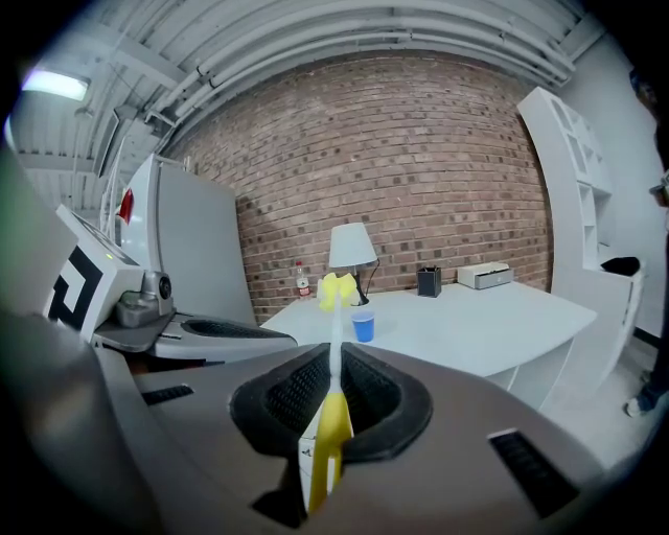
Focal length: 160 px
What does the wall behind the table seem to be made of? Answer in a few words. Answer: Reddish-brown bricks
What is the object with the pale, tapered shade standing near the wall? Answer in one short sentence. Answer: It is a table lamp.
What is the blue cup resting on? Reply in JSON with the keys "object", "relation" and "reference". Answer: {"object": "blue cup", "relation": "on", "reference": "white table"}
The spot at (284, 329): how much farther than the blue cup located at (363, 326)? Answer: With the blue cup located at (363, 326) set to zero depth, the spot at (284, 329) sits at 15.5 centimetres.
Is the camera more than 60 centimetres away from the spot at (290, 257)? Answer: yes
